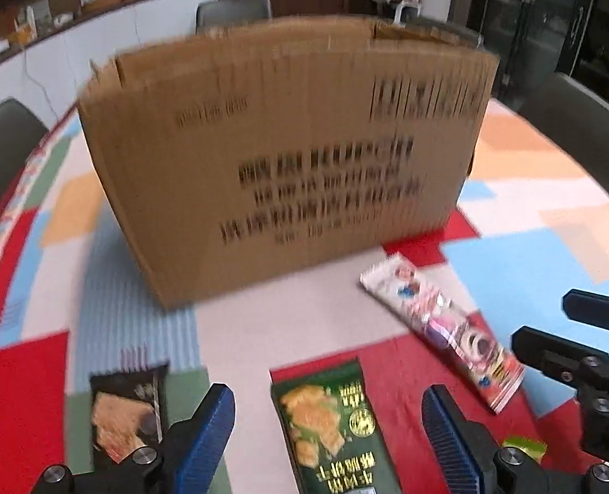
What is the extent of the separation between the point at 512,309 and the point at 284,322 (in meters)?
0.170

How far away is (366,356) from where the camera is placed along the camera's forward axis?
0.196 m

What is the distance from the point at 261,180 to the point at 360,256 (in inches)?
4.35

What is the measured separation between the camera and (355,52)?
0.459 ft

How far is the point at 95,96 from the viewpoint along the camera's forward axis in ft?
0.367

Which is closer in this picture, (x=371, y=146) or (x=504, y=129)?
(x=371, y=146)

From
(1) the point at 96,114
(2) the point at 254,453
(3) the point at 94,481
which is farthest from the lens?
(2) the point at 254,453

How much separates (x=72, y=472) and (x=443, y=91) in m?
0.320

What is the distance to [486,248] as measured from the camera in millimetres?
262

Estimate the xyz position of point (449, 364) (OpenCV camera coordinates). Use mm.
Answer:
(91, 72, 189)

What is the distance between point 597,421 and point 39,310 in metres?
0.362

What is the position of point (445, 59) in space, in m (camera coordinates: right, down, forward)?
(0.074, -0.107, 0.154)

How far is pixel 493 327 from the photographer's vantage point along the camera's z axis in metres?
0.207

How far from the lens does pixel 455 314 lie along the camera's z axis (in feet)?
0.666

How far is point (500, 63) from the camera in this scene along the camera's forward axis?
55.76 inches

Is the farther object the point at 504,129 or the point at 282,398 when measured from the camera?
the point at 504,129

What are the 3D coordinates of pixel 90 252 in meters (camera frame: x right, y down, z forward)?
(-0.197, -0.003, 0.268)

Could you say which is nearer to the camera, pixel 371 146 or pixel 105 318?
pixel 371 146

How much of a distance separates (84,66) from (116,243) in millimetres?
1947

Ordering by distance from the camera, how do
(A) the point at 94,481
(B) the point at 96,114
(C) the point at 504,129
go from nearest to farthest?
1. (A) the point at 94,481
2. (B) the point at 96,114
3. (C) the point at 504,129

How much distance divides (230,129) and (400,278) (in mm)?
150

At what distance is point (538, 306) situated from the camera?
0.219m

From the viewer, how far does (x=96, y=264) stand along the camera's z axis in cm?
25.7
